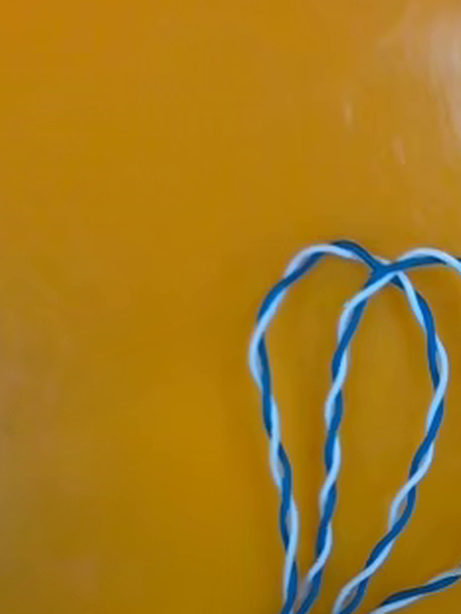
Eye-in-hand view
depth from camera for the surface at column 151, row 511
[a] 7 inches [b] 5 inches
[b] 5 inches
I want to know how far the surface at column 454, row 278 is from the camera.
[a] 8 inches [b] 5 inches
[b] 5 inches
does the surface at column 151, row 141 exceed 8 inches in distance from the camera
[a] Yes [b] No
[b] No
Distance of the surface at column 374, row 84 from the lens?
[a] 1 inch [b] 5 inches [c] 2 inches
[b] 5 inches
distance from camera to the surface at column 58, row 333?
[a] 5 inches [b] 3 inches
[a] 5 inches
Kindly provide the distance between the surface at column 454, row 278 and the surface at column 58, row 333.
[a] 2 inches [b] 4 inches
[a] 2 inches
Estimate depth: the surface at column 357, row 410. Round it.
5 inches
